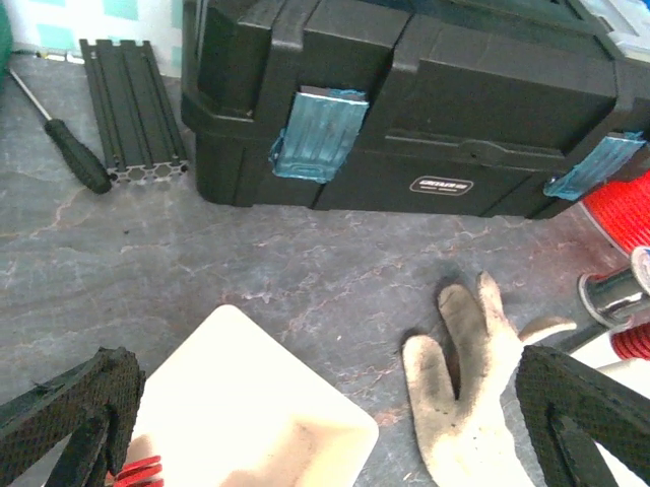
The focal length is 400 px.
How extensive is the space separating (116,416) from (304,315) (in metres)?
0.226

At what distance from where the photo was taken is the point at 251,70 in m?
0.217

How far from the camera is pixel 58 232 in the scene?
0.284 meters

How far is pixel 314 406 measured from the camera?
24.3cm

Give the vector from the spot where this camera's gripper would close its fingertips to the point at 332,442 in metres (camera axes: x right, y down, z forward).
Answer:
(0.000, 0.086, 0.147)

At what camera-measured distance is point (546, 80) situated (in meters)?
0.265

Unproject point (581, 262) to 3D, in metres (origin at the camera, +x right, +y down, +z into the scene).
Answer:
(0.283, 0.016, 0.443)

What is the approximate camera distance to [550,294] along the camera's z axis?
403 mm

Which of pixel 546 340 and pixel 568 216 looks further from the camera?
pixel 568 216

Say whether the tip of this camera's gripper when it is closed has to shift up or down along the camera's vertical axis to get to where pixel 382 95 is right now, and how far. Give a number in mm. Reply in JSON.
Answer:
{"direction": "up", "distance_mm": 126}

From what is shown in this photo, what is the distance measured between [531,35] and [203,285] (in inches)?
11.61

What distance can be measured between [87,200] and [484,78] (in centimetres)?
30.0

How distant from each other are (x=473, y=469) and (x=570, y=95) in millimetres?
268

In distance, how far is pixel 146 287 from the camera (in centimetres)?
28.3

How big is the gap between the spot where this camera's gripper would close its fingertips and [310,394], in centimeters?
14.6

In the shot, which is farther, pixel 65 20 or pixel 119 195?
pixel 65 20

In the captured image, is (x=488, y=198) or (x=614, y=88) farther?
(x=488, y=198)

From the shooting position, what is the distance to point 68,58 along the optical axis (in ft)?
1.214

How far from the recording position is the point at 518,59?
25.8cm

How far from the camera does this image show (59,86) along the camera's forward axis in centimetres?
35.0

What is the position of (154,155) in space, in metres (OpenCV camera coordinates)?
(-0.143, -0.075, 0.318)

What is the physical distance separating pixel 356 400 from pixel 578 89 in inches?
10.68

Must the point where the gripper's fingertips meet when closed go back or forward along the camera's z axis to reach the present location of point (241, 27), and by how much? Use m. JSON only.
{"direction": "forward", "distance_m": 0.102}

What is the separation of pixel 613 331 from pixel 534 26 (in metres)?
0.289

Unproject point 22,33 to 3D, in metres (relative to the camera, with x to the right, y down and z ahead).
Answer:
(-0.297, -0.206, 0.377)

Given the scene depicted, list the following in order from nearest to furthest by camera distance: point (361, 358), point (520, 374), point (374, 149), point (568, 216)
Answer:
point (520, 374), point (374, 149), point (361, 358), point (568, 216)

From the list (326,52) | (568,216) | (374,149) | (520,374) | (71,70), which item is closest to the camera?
(520,374)
